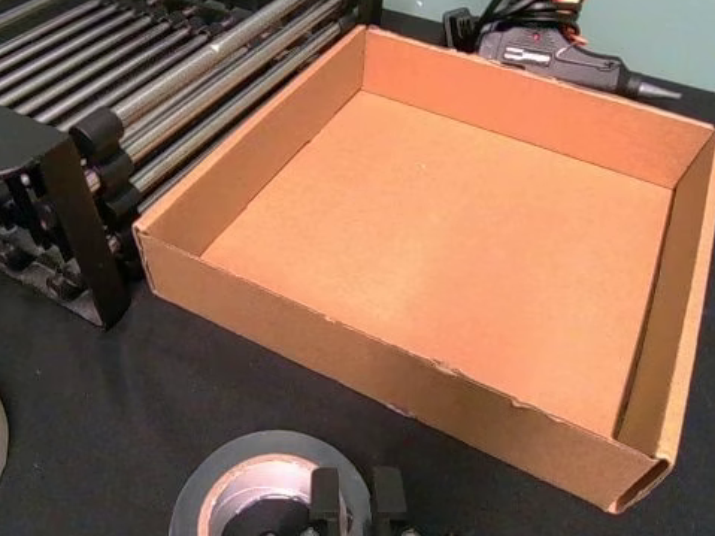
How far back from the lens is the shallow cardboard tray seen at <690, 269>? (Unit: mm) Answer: ~230 mm
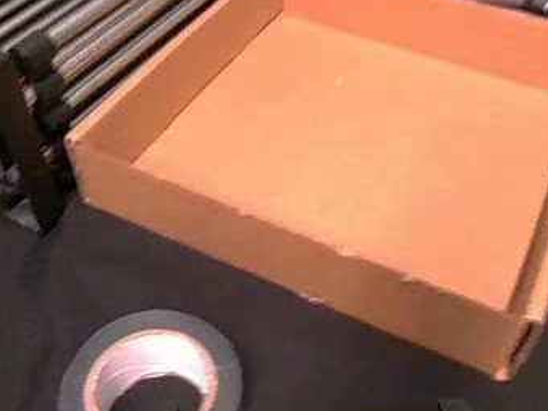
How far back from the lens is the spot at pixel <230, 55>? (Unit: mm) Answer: ~371 mm
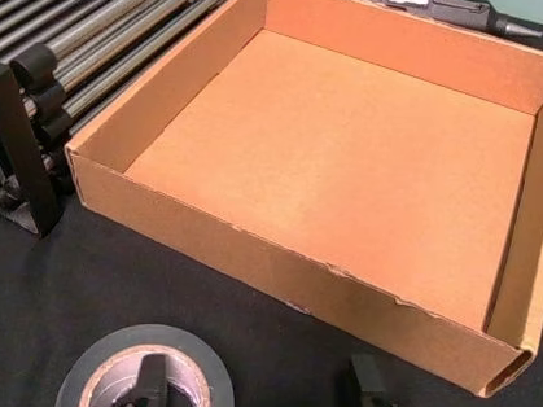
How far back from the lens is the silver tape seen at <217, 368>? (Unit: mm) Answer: ~178 mm
